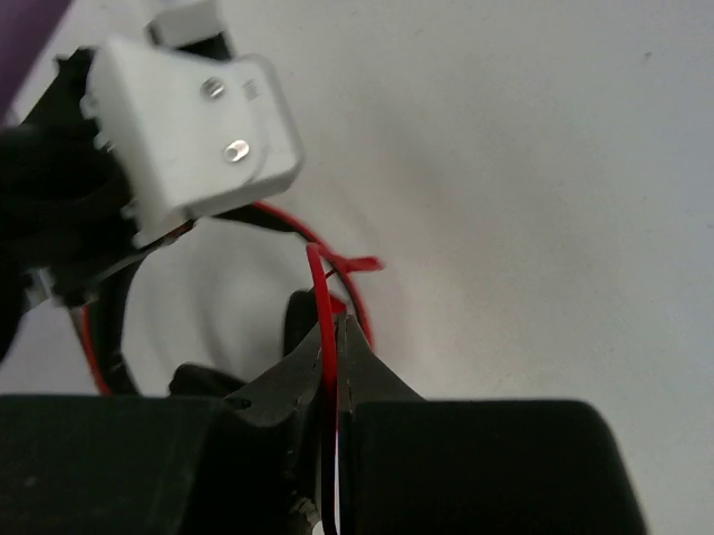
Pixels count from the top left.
What's the camera's distance to the point at (317,128)? Round it. Write numbers in words. Answer: Forty centimetres
camera to the point at (409,195) distance pls
Round it. Write numbers in words. Answer: Thirty-eight centimetres
Work out how far the point at (221,278) is from the camera's viewpoint. Round it. Write numbers in words. Answer: Forty centimetres
The point at (89,126) is less than 35 centimetres from camera, true? Answer: Yes
